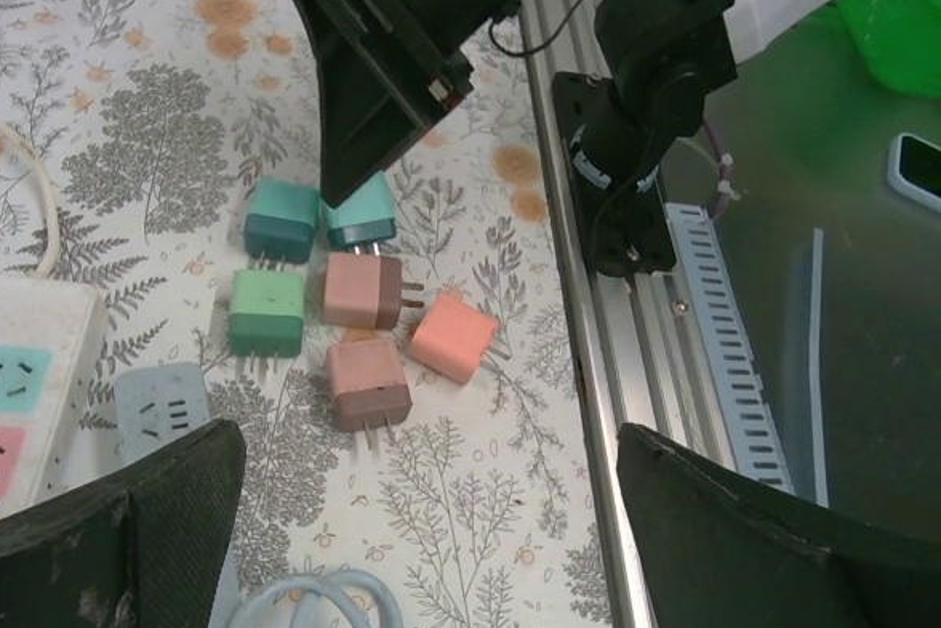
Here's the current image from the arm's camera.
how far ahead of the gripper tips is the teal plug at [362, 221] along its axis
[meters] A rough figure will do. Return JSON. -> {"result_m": 0.24}
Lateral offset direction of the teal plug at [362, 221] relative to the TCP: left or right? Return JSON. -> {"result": "left"}
